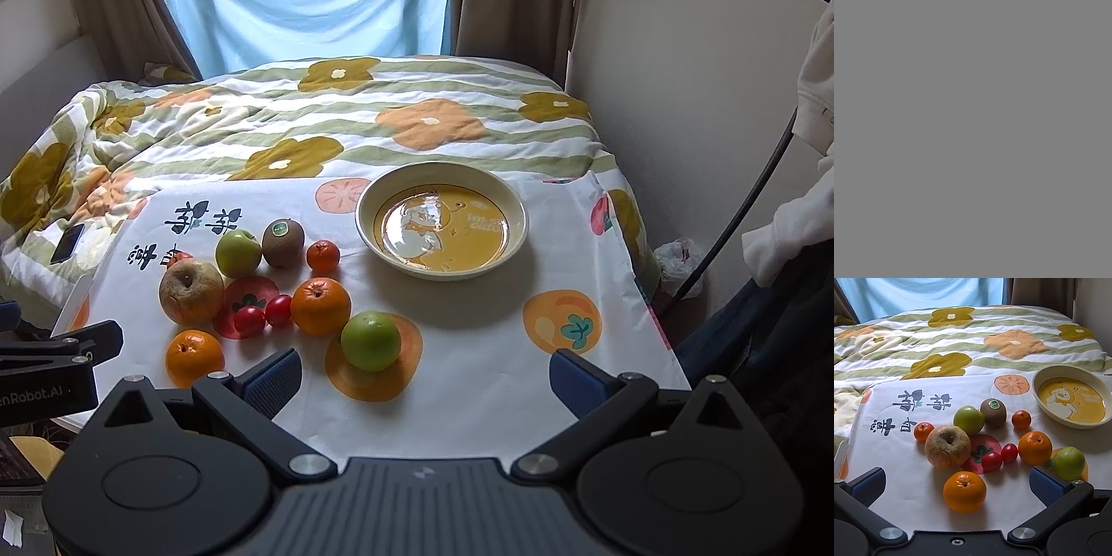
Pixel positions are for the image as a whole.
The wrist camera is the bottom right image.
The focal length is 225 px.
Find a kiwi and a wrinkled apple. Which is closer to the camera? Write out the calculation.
Kiwi: pixel (992, 412), depth ≈ 40.2 cm
Wrinkled apple: pixel (948, 446), depth ≈ 32.8 cm
Depths: 32.8 < 40.2
Closer to the camera: wrinkled apple
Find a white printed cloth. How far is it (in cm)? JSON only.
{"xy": [907, 480], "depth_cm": 35.4}
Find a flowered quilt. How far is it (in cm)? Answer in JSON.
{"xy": [931, 344], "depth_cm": 104.9}
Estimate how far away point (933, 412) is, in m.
0.46
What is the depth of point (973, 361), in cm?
89.0
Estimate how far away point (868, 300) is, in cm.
149.0
